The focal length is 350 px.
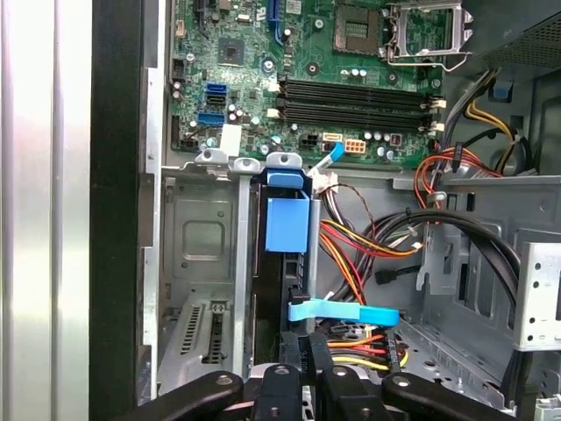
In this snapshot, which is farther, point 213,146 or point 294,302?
point 213,146

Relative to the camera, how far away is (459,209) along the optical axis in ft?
1.10

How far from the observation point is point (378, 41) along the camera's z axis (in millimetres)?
311

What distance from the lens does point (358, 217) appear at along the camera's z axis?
33.3 centimetres

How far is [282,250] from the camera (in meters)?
0.17

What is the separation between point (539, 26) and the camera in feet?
0.78

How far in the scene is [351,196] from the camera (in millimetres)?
329

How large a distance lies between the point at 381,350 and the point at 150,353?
0.11 m

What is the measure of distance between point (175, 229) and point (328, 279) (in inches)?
5.90

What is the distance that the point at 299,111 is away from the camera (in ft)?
0.98

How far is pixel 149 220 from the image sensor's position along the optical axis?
150mm

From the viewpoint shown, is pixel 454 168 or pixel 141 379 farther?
pixel 454 168

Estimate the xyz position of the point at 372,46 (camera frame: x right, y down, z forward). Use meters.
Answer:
(0.082, -0.152, 0.309)

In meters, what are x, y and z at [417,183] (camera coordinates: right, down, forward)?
(0.125, -0.029, 0.314)

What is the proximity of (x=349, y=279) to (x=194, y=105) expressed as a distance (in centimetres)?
19.2

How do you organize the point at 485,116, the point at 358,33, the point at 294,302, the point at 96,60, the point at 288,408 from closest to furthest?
1. the point at 288,408
2. the point at 96,60
3. the point at 294,302
4. the point at 485,116
5. the point at 358,33

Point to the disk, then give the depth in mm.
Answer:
(287, 224), 169 mm

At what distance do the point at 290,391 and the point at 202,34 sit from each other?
280mm
